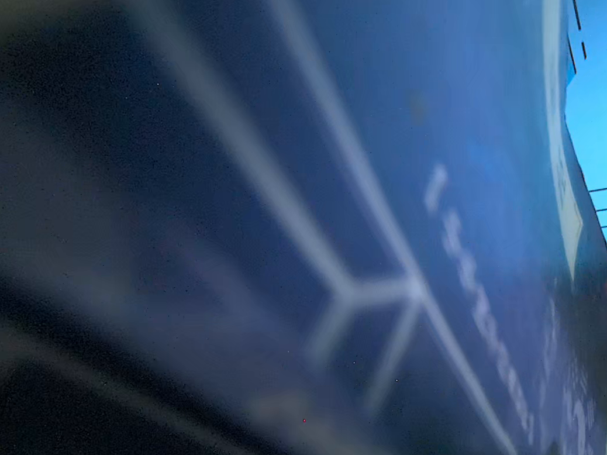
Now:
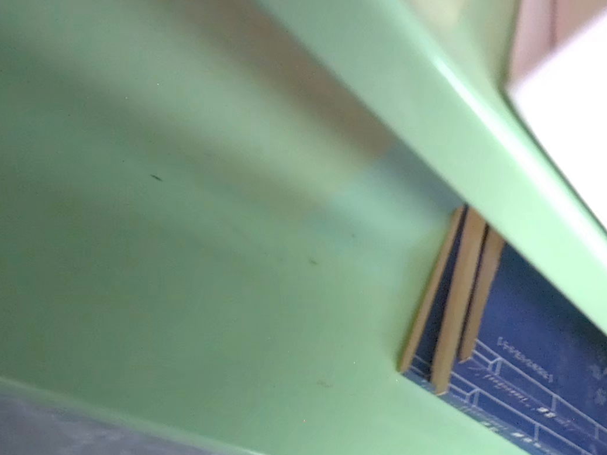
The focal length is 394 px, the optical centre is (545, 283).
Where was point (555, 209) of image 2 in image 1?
moved
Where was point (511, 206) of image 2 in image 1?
moved
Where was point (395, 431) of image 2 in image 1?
out of view
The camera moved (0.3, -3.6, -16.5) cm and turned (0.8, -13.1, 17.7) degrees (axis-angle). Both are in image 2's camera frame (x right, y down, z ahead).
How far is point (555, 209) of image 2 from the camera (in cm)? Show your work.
In image 1: it moved, so can't triangulate
Estimated depth ≈ 5.2 cm
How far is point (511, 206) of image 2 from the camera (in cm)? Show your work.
In image 1: it moved, so can't triangulate
Estimated depth ≈ 5.1 cm
